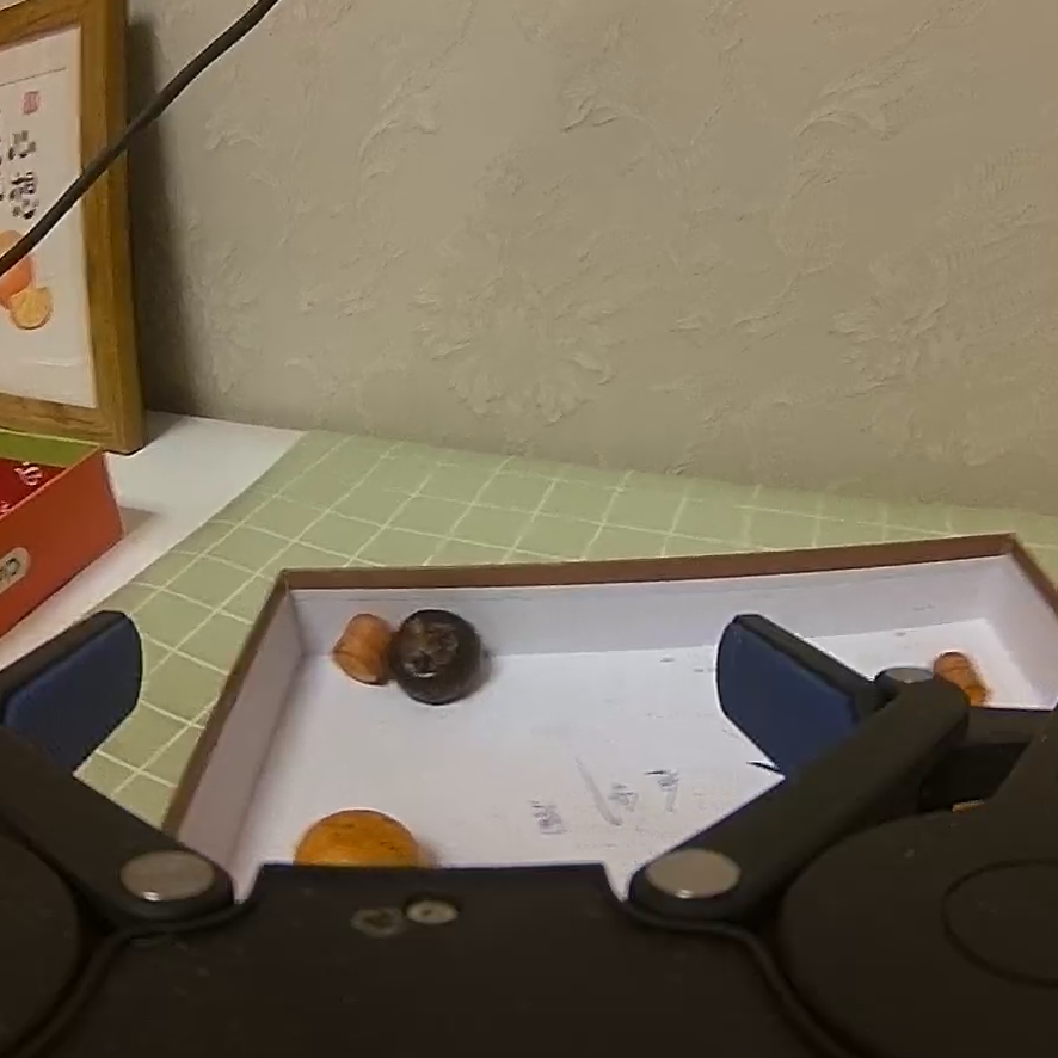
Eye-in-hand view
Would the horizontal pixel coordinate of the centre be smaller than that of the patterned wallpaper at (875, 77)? Yes.
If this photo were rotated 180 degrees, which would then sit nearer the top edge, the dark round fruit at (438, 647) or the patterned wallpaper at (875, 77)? The dark round fruit.
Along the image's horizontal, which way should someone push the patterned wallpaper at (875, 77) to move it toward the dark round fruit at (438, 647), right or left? Left.
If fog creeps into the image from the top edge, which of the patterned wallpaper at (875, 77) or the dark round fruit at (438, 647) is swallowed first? The patterned wallpaper.
